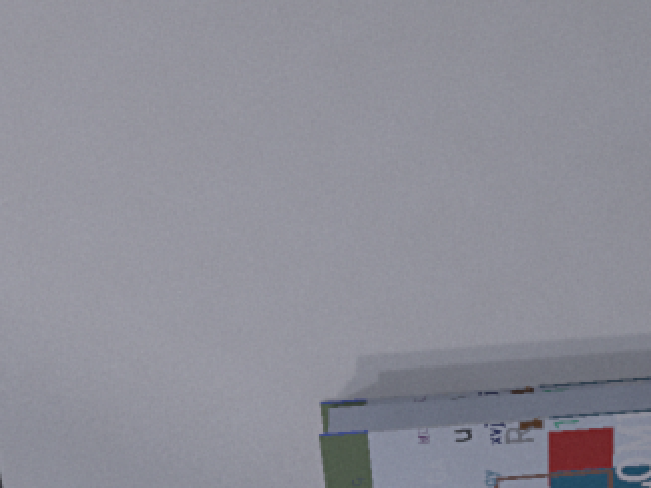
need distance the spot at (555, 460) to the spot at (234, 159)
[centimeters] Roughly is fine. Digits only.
12
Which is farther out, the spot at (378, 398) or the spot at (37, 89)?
spot at (378, 398)
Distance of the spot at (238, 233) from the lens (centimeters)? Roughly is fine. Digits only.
26
